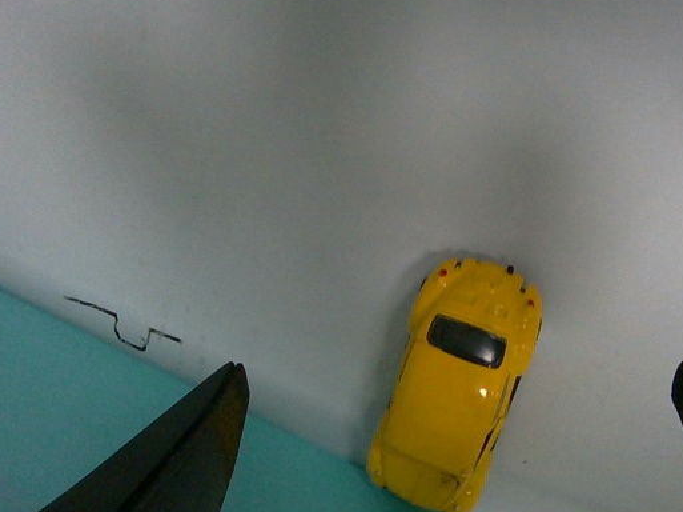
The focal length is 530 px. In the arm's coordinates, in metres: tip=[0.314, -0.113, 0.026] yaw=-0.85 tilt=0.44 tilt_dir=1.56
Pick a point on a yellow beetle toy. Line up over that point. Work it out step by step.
Yellow beetle toy: pixel (461, 384)
Spot straight below the gripper: (516, 257)
Offset right in the image ≈ -0.011 m
Offset up in the image ≈ -0.035 m
Image right, in the arm's axes = (cos(yaw), sin(yaw)) = (cos(-0.85), sin(-0.85)) = (0.660, -0.751)
Image up, in the arm's axes = (-sin(yaw), cos(yaw)) = (0.751, 0.660)
Move = offset right × image right + offset up × image up = -0.011 × (0.660, -0.751) + (-0.035) × (0.751, 0.660) = (-0.034, -0.015) m
Target = tip + move = (0.314, -0.113) + (-0.034, -0.015) = (0.280, -0.128) m
Length of the move = √((-0.034)² + (-0.015)²) = 0.037 m
Lined up already (within 0.02 m)? 0.037 ≥ 0.02, so no
